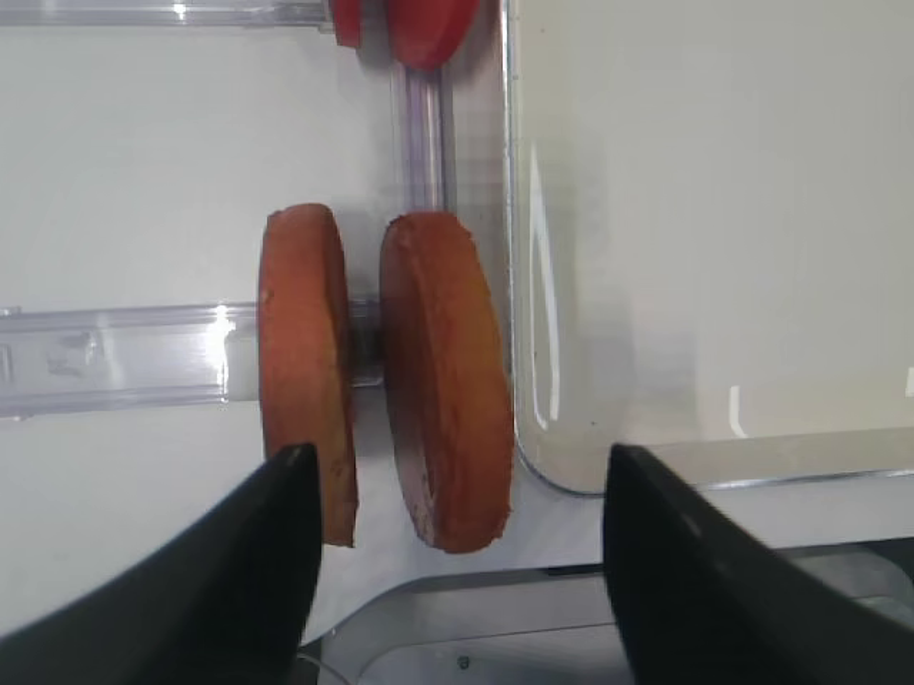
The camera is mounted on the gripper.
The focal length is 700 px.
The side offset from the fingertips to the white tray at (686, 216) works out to 0.09 metres right.
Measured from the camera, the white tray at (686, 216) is 0.26 metres away.
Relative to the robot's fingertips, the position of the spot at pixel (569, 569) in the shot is lower.
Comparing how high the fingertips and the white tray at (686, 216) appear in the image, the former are lower.
